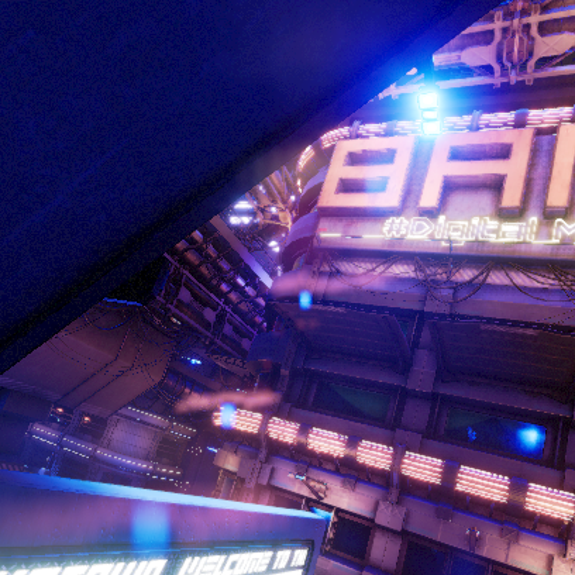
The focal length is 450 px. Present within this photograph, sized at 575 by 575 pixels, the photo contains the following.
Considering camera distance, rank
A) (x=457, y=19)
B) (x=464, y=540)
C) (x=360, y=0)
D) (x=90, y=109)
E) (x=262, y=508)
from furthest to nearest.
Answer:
(x=464, y=540)
(x=262, y=508)
(x=457, y=19)
(x=360, y=0)
(x=90, y=109)

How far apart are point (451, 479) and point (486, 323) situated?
202 inches

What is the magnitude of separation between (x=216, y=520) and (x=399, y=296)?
1553cm

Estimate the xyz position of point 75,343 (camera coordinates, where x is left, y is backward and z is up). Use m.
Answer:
(11.22, -23.23, -3.03)

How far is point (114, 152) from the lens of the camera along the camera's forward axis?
242 cm

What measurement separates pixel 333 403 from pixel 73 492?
633 inches

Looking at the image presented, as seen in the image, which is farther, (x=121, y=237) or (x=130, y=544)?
(x=121, y=237)

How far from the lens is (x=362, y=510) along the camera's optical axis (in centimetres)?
1443

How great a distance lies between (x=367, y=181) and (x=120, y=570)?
59.3ft

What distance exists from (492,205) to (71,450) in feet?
140

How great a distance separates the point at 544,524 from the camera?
1264cm

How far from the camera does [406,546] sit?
45.6ft

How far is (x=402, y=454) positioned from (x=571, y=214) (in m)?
9.66

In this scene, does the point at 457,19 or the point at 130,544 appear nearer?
the point at 130,544

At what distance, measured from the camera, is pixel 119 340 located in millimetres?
25633

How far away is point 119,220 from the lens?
270 centimetres

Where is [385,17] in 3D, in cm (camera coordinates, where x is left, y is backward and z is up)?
(-51, -261, 139)

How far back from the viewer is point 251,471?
16194 millimetres

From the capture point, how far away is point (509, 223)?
16289 millimetres

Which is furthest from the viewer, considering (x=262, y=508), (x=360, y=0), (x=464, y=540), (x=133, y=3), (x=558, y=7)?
(x=558, y=7)

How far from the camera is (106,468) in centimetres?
4062

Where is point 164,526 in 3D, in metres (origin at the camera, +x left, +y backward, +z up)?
(0.75, -2.54, -1.45)

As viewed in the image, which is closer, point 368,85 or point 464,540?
point 368,85
